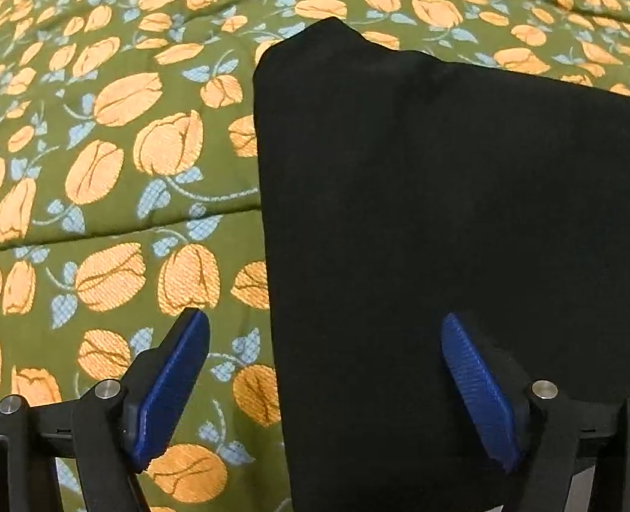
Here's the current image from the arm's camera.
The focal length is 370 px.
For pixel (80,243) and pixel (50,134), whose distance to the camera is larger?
Pixel (50,134).
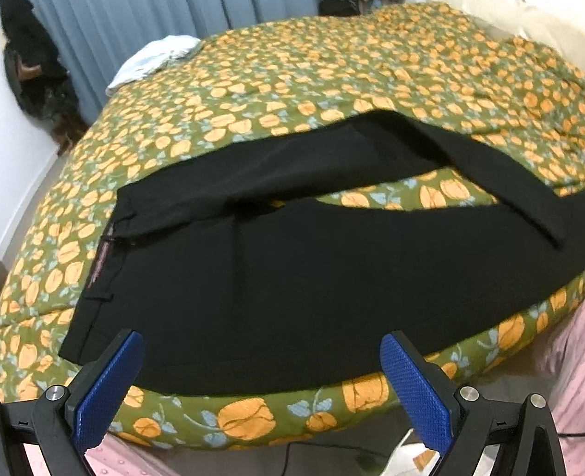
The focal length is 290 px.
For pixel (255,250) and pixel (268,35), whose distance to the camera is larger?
Pixel (268,35).
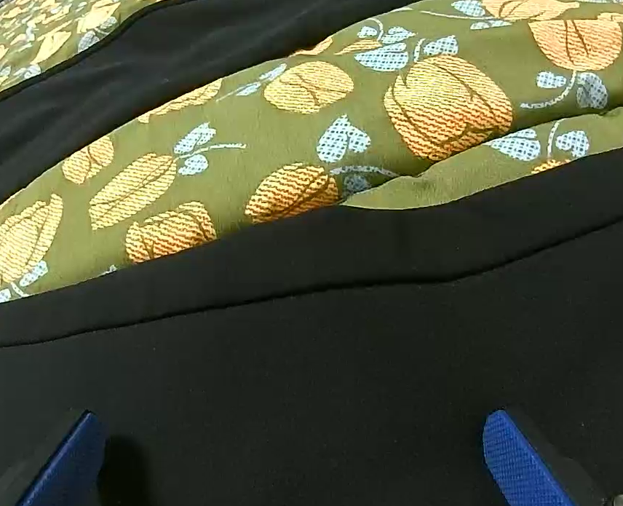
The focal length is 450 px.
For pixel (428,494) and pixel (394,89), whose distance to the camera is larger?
Pixel (394,89).
